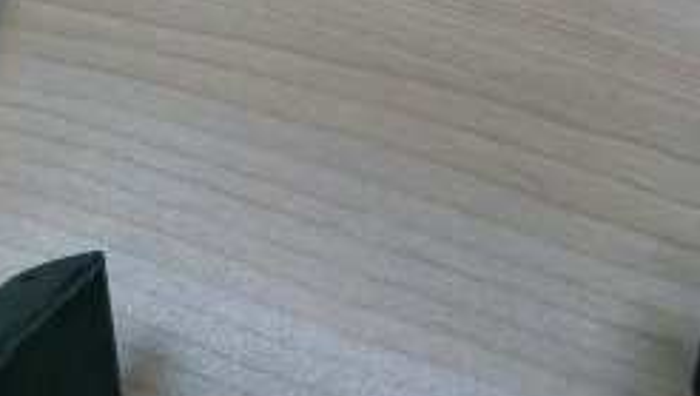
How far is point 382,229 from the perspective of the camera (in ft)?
0.358

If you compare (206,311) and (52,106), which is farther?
(52,106)

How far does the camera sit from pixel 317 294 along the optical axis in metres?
0.103

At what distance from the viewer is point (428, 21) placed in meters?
0.134

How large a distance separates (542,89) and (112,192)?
85 mm

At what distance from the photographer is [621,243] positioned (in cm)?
10.8

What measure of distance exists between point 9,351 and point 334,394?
4.9 centimetres

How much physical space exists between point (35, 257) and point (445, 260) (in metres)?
0.071

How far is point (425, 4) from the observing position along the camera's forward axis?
0.136 metres

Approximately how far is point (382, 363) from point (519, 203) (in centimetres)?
3.8

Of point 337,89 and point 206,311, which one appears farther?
point 337,89

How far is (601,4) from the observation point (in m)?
0.136

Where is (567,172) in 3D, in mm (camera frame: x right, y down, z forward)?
(40, -5, 115)

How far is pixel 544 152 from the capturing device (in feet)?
0.384

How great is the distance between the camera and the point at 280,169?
0.379 ft

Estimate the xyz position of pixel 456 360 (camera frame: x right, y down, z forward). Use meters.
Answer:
(0.017, 0.026, 0.098)

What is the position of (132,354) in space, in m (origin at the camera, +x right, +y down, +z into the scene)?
(-0.035, 0.025, 0.098)

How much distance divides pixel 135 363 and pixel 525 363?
0.062m

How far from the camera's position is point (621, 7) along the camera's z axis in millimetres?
136

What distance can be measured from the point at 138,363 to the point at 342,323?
34 mm
